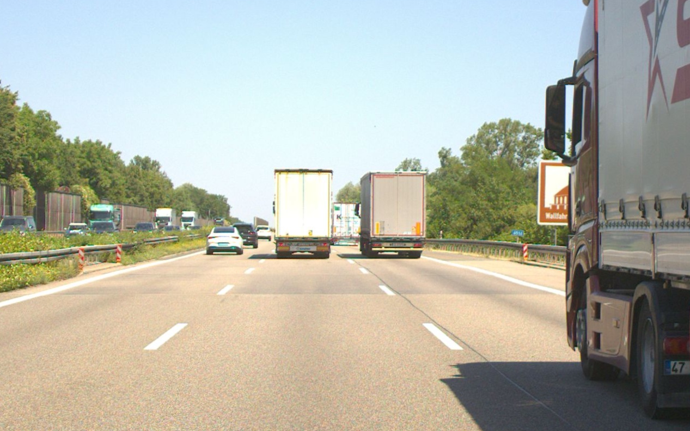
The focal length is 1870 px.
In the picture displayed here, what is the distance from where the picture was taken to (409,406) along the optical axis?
15.6m

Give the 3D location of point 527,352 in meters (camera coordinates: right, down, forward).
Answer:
(2.17, 1.61, 22.08)

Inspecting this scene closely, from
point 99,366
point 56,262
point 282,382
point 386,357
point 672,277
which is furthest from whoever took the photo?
point 56,262

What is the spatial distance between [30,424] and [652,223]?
16.8ft

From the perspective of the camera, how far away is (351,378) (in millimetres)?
18312

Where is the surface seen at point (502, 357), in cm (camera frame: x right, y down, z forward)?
(179, 160, 2109)

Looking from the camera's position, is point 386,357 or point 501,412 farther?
point 386,357

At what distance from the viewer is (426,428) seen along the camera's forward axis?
45.7ft

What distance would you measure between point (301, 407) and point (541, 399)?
2.23m

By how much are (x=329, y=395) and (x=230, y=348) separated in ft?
20.6

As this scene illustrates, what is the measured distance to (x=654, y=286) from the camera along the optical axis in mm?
16333

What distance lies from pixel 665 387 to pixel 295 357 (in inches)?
262

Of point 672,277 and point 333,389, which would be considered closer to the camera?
point 672,277

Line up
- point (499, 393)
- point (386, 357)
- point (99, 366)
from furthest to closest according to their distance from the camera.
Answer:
1. point (386, 357)
2. point (99, 366)
3. point (499, 393)

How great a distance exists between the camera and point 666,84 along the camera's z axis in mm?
14045

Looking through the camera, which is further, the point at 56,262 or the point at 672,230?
the point at 56,262

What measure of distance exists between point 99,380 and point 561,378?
4520 mm

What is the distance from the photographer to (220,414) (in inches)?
585

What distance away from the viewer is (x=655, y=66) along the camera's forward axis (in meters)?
14.7

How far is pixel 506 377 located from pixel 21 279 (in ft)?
83.7

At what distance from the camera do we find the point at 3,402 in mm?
15872

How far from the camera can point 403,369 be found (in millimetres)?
19616

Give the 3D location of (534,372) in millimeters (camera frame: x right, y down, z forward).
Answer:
(1950, 1611, 19205)
